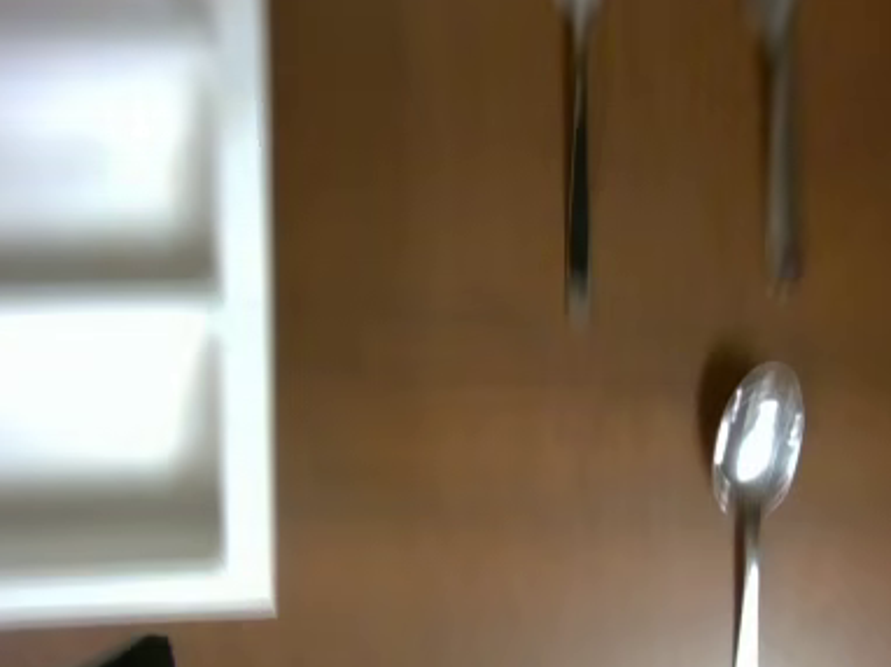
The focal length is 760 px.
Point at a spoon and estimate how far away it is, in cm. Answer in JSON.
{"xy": [756, 455], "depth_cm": 34.5}
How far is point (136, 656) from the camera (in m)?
0.09
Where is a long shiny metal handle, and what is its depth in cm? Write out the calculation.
Pixel: (782, 215)
Endpoints: (776, 41), (785, 285)
Size in the image = √((785 - 776)² + (285 - 41)²) = 244 px
Real size ≈ 11.9 cm
Distance from the camera = focal length · real size / size in the image = 760 · 11.9 / 244 = 37.1 cm
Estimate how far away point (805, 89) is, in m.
0.37
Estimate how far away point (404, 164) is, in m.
0.34
